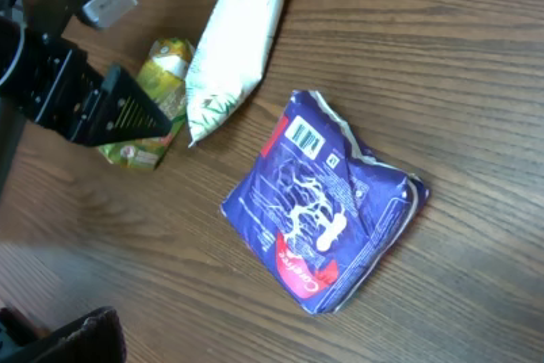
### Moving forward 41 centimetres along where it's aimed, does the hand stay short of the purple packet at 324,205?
no

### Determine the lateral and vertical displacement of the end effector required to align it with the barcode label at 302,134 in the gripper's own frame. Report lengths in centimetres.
Shift 2.5 centimetres left and 4.2 centimetres down.

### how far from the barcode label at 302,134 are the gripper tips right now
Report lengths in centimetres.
Around 24.6 centimetres, I'd say.

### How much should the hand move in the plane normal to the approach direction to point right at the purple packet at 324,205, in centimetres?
Move 0.8 centimetres left and 8.3 centimetres down.

